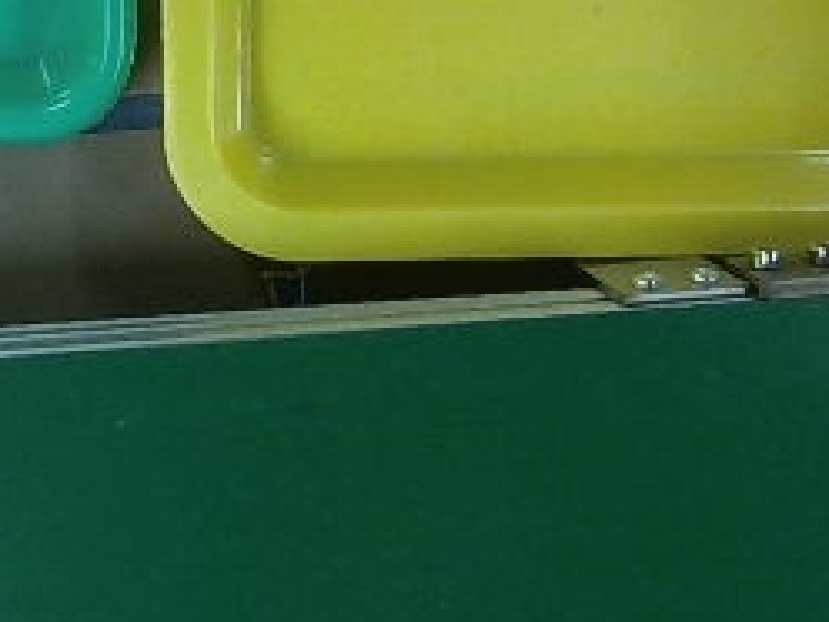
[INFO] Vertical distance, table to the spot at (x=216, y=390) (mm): 71
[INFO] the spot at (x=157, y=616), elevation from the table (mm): 71
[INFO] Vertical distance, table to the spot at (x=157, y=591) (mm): 71
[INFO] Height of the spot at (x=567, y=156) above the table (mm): 0
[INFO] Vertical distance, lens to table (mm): 442
